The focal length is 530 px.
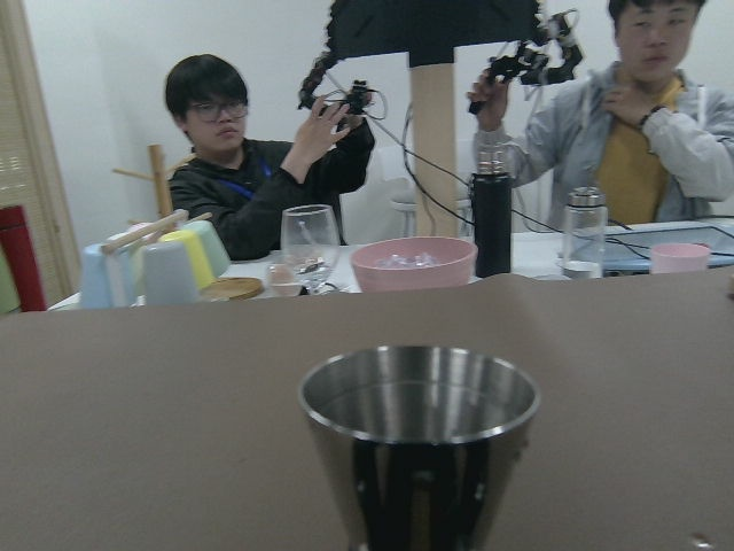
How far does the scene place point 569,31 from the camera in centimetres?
113.7

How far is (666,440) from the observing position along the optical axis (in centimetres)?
32.3

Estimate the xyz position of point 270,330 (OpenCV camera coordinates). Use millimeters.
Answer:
(-101, 53, 553)

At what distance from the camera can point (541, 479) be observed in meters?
0.302

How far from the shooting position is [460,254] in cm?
86.1

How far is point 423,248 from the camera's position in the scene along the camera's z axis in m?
0.908

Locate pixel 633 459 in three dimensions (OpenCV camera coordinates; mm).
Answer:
(154, 105, 309)

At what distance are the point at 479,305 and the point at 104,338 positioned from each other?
404 millimetres

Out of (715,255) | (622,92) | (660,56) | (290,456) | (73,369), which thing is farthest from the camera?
(622,92)

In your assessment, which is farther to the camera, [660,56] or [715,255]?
[660,56]

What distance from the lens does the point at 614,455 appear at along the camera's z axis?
0.315 meters

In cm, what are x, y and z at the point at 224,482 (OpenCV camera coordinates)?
(-8.7, 12.4, 32.5)

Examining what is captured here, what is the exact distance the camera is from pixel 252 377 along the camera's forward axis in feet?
1.499

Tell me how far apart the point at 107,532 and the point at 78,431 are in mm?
130

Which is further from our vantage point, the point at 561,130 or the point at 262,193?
the point at 561,130

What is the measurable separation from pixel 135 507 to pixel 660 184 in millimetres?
1323

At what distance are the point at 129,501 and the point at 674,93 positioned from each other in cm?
137.5

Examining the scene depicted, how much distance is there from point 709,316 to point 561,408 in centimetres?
22.2

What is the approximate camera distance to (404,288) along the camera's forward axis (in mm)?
756

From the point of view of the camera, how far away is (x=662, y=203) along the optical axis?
128.1 centimetres

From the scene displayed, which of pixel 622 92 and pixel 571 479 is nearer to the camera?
pixel 571 479

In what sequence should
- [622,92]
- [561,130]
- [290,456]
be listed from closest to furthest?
[290,456] < [622,92] < [561,130]

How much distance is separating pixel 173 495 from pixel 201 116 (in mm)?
1078
